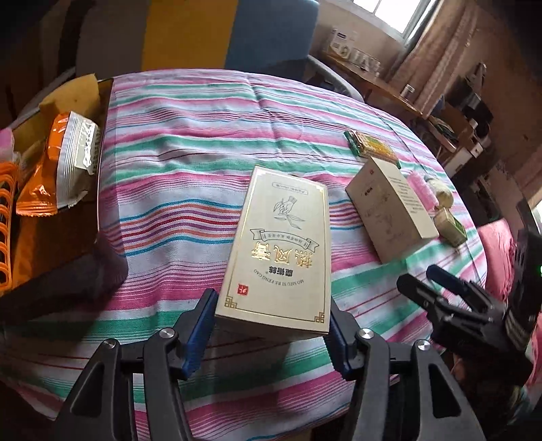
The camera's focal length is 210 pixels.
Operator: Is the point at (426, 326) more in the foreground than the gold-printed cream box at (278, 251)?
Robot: no
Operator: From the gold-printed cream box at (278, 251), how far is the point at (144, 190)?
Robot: Best guess: 0.129 meters.
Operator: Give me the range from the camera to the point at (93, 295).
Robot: Around 0.098 meters.
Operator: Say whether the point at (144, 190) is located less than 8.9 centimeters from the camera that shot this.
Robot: no
